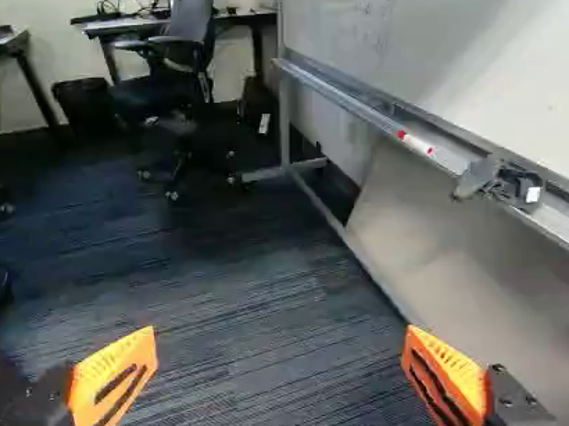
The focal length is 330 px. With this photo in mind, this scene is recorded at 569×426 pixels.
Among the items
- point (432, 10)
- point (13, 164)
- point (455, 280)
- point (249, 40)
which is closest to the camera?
point (432, 10)

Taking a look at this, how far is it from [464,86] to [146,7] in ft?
8.489

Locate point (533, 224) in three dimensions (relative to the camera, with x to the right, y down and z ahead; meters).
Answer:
(0.427, 0.021, 0.583)

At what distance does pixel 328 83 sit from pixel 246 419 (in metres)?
1.185

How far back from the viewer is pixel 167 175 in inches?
86.16

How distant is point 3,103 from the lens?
2.581 m

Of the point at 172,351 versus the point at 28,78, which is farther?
the point at 28,78

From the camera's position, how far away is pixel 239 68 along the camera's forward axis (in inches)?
121.12

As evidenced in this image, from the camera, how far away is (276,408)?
0.943m

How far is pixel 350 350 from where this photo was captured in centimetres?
111.0

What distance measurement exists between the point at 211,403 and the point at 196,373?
0.395 feet

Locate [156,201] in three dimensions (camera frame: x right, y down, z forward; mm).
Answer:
(-752, -59, 1938)

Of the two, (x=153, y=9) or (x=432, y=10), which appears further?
(x=153, y=9)

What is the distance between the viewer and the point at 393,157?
4.219ft

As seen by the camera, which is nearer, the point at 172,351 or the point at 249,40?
the point at 172,351

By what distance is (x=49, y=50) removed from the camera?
2.507 m

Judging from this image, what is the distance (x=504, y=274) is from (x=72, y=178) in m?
2.419

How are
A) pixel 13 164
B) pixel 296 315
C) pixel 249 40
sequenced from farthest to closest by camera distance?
pixel 249 40
pixel 13 164
pixel 296 315

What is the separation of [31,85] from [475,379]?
3.136 meters

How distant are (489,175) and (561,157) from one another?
0.105 m

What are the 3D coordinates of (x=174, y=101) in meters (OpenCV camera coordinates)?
(-0.558, -0.548, 1.742)

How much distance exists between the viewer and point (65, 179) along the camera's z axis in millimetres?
2185

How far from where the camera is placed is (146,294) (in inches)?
52.64
